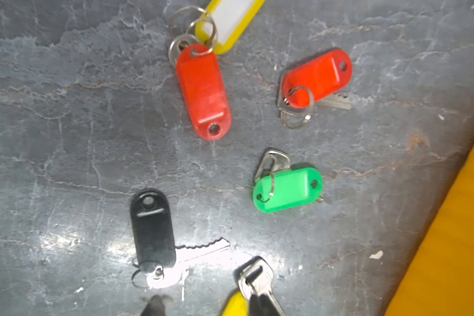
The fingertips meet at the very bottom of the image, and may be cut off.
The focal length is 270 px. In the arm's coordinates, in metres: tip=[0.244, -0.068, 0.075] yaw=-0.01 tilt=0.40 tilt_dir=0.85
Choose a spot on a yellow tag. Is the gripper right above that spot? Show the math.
Yellow tag: pixel (238, 1)
Spot straight below the gripper: (176, 222)
Error right in the picture: about 0.035 m
Error up in the picture: about 0.113 m
Picture right, in the arm's axes = (cos(yaw), sin(yaw)) = (cos(-0.01), sin(-0.01)) = (1.000, -0.010)
Picture up, in the arm's axes = (-sin(yaw), cos(yaw)) = (0.010, 1.000)
Move = error right * picture right + error up * picture up = 0.035 * (1.000, -0.010) + 0.113 * (0.010, 1.000) = (0.036, 0.113) m
New position = tip + move = (0.244, -0.068) + (0.036, 0.113) = (0.280, 0.045) m
Distance to move = sqrt(0.036^2 + 0.113^2) = 0.119 m
Lined up (within 0.02 m)? 0.119 >= 0.02, so no
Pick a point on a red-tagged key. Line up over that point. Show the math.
Red-tagged key: pixel (325, 73)
Spot straight below the gripper: (176, 222)
Error right in the picture: about 0.091 m
Error up in the picture: about 0.080 m
Picture right, in the arm's axes = (cos(yaw), sin(yaw)) = (cos(-0.01), sin(-0.01)) = (1.000, -0.010)
Picture up, in the arm's axes = (-sin(yaw), cos(yaw)) = (0.010, 1.000)
Move = error right * picture right + error up * picture up = 0.091 * (1.000, -0.010) + 0.080 * (0.010, 1.000) = (0.092, 0.079) m
New position = tip + move = (0.244, -0.068) + (0.092, 0.079) = (0.336, 0.011) m
Distance to move = sqrt(0.092^2 + 0.079^2) = 0.121 m
Lined up before the move (within 0.02 m)? 0.121 >= 0.02, so no
